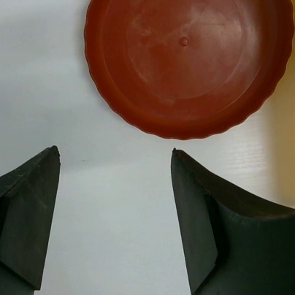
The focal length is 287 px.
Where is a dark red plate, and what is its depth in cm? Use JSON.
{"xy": [189, 36], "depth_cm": 25.3}
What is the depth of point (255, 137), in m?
0.275
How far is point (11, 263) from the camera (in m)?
0.086
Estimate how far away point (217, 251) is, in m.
0.074
